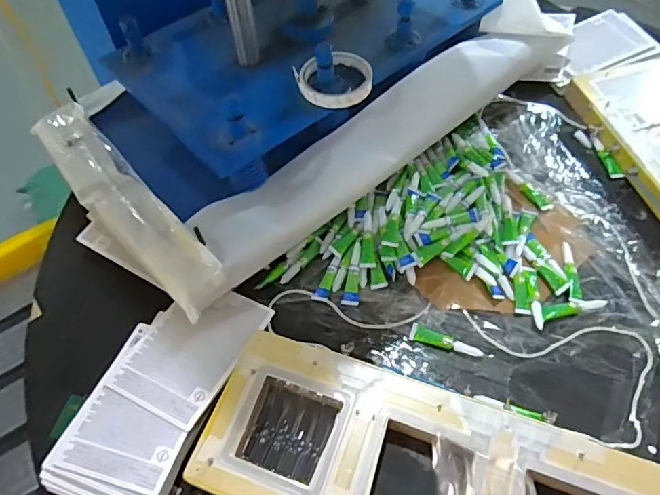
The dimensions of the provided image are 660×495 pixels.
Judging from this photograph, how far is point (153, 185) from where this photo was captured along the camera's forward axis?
0.632 m

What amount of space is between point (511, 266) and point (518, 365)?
4.65 inches

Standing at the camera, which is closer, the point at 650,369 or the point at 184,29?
the point at 650,369

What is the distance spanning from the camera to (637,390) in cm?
54.9

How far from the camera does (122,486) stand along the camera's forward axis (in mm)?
483

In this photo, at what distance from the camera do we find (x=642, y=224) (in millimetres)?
670

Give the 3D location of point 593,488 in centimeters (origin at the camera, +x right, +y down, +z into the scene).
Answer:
(24.4, 22.3, 46.9)

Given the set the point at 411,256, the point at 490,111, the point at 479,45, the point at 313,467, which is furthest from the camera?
the point at 490,111

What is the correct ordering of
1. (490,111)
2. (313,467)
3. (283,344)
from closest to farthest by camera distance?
(313,467) → (283,344) → (490,111)

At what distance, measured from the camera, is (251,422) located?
1.707 feet

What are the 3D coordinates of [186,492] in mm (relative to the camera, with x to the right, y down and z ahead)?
(-145, 249, 516)

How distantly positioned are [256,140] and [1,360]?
1.981 ft

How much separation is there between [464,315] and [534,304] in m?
0.082

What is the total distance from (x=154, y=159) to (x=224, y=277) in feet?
0.667

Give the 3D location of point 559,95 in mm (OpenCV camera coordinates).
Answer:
(368, -244, 813)

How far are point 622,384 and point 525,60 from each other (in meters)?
0.473

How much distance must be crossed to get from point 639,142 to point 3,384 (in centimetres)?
103.2

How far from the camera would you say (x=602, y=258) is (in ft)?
2.108

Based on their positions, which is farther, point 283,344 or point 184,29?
point 184,29

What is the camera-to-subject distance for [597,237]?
0.660m

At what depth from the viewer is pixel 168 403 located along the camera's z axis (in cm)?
52.8

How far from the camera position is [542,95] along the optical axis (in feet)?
2.669

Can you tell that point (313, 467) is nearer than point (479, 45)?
Yes
